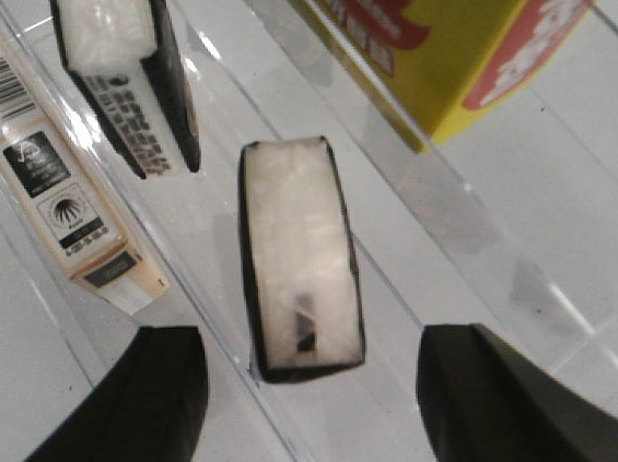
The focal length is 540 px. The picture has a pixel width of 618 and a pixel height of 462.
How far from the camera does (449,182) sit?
13.7cm

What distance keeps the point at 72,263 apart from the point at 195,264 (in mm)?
94

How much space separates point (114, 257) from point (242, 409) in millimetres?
108

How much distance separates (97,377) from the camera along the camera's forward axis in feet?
0.823

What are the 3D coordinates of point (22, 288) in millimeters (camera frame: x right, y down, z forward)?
(-138, 28, 260)

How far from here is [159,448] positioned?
7.9cm

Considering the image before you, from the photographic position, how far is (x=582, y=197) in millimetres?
301

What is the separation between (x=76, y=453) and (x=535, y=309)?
0.407 feet

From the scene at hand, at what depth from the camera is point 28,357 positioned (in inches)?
9.88

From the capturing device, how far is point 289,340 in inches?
4.51

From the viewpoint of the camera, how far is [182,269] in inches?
10.52

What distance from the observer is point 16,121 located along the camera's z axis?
18.9cm

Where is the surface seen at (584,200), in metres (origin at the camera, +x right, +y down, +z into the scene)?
(0.151, -0.017, 0.301)

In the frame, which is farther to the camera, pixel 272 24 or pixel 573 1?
pixel 272 24

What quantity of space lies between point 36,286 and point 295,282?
193 mm

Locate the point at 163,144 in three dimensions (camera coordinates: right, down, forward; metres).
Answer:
(-0.048, -0.028, 0.177)

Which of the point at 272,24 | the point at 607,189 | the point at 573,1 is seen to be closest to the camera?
the point at 573,1

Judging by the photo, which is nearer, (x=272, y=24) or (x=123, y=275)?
(x=272, y=24)

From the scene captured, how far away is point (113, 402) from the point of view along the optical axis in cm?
8.8

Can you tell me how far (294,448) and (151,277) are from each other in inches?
4.02

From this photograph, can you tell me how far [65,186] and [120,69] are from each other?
0.220ft

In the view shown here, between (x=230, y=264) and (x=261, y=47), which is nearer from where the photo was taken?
(x=230, y=264)

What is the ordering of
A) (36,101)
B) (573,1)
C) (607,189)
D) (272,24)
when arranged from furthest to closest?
(607,189) → (36,101) → (272,24) → (573,1)
